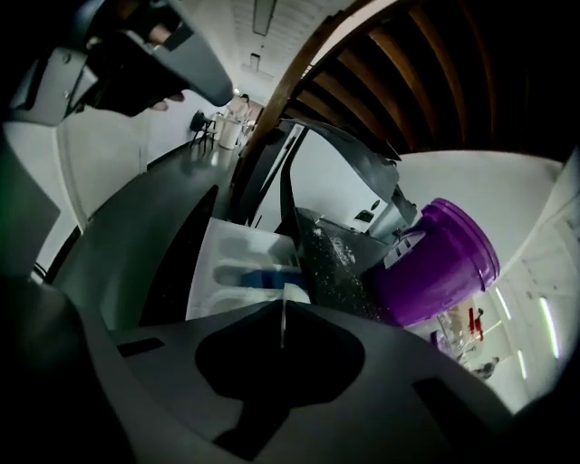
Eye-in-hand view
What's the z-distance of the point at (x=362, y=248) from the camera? 264mm
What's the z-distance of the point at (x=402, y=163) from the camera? 1129mm
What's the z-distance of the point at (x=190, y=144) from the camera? 2179mm
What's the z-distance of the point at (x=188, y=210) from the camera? 1165mm
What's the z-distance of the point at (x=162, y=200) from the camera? 1057mm
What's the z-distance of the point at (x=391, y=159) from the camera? 426mm
